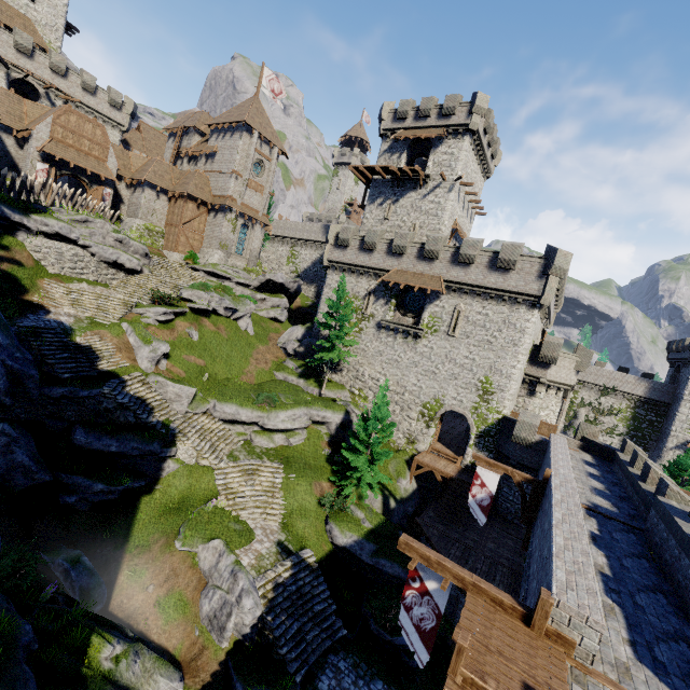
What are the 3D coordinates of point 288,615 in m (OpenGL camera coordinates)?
(-2.57, -12.27, -15.67)

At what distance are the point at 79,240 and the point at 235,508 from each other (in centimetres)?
2325

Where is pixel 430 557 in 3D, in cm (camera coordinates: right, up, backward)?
(216, -537, -870)

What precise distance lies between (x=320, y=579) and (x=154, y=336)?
62.4 feet

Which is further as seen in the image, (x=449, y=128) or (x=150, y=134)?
(x=150, y=134)

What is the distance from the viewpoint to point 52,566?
14.4 metres

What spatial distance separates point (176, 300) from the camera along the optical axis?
28.2 metres

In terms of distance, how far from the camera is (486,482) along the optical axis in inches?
667

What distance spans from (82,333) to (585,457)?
34667 mm

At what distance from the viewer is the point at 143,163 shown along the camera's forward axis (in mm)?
38750

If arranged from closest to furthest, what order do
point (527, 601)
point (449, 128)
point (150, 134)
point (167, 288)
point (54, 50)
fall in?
point (527, 601) → point (167, 288) → point (449, 128) → point (54, 50) → point (150, 134)

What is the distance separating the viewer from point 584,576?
27.5 feet

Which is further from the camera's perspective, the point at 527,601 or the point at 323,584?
the point at 323,584

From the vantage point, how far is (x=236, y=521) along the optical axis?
19156 mm

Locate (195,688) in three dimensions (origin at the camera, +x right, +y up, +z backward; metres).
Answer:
(-5.68, -13.07, -13.13)

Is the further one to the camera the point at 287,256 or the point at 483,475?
the point at 287,256

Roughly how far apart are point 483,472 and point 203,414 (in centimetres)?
1825

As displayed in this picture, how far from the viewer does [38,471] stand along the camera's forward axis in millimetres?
16297

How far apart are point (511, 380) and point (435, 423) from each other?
274 inches

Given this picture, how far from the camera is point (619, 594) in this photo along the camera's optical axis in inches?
384

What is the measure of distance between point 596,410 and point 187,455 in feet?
185

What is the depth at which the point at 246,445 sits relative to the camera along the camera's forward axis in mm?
24422

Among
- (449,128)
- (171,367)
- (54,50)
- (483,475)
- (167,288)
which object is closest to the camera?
(483,475)
